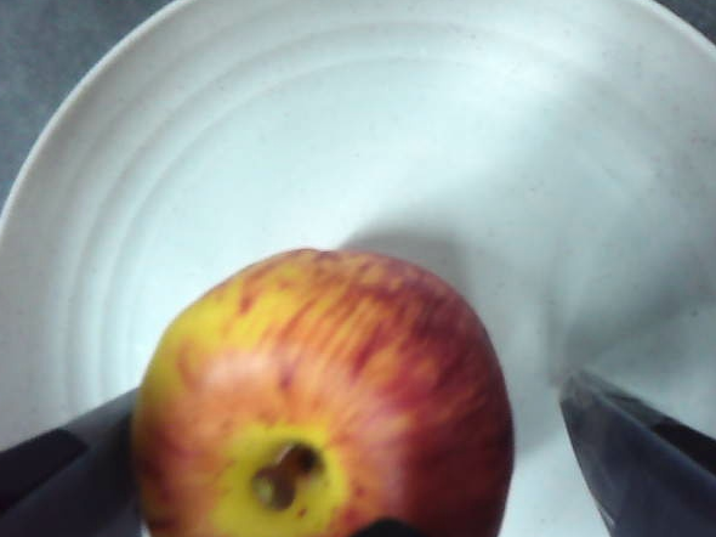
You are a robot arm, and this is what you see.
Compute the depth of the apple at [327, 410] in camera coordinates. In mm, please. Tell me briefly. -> 78 mm or so.
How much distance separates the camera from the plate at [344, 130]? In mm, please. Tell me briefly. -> It's roughly 142 mm from the lens.
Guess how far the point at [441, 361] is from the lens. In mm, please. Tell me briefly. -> 83 mm or so.
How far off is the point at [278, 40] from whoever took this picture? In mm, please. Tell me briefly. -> It's 135 mm away.
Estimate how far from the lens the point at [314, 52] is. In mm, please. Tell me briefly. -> 136 mm from the camera.
